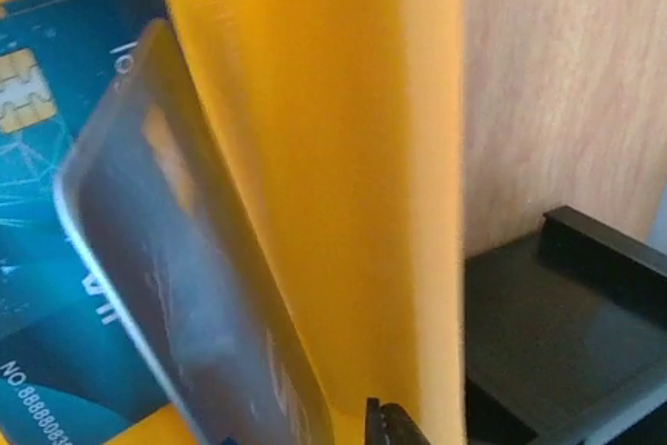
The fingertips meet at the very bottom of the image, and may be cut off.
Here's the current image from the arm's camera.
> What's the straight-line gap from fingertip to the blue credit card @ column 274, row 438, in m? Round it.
approximately 0.02 meters
